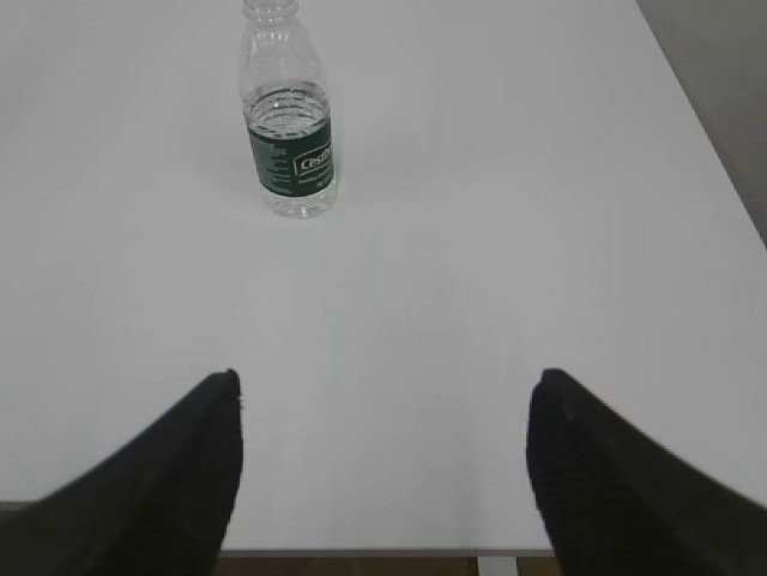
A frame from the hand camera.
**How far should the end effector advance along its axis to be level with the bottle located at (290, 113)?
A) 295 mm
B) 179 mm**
A

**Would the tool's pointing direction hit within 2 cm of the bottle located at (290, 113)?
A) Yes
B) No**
B

